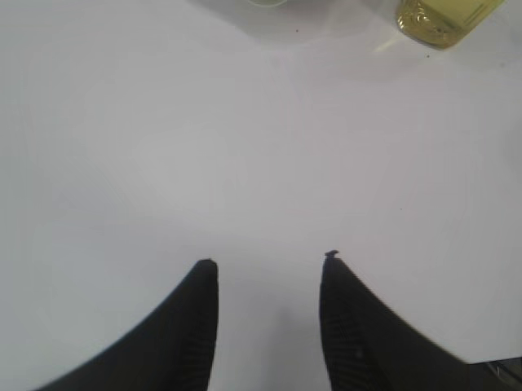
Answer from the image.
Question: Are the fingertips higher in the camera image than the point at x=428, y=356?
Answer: Yes.

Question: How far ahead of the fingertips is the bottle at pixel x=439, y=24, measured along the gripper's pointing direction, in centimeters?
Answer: 25.5 centimeters.

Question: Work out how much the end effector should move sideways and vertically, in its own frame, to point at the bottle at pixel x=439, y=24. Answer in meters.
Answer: Right 0.141 meters, up 0.075 meters.

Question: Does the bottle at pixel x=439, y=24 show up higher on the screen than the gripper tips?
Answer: Yes.

